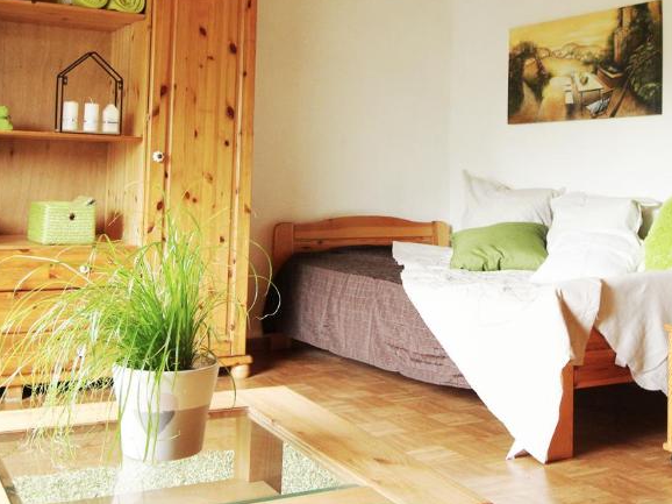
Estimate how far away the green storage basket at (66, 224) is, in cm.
403.5
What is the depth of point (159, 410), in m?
1.80
